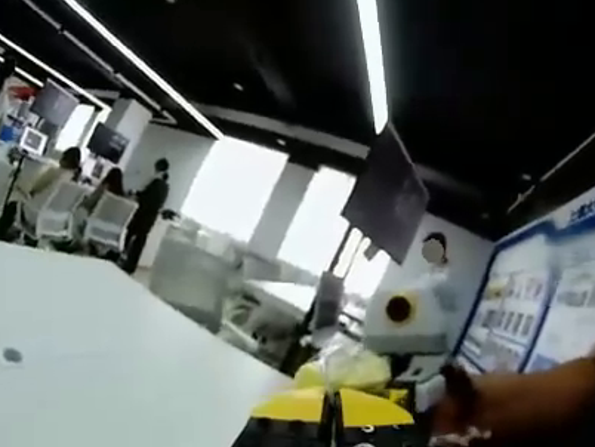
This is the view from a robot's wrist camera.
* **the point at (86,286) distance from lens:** 0.80 m
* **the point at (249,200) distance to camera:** 5.40 m
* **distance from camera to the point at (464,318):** 3.96 m
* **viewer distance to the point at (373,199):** 1.03 m
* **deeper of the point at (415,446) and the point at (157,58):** the point at (157,58)
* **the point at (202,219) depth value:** 5.49 m
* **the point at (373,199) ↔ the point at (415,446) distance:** 1.01 m
